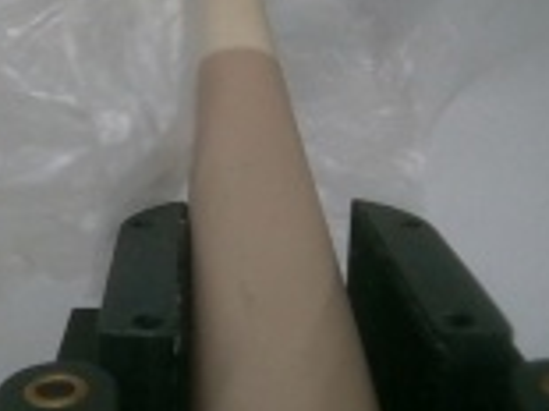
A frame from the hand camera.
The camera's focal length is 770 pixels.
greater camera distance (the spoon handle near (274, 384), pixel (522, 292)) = Pixel (522, 292).
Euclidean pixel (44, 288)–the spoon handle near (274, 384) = 0.115 meters.
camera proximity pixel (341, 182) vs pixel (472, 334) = Pixel (472, 334).
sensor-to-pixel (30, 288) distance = 0.178 meters.
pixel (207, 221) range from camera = 0.101 meters.
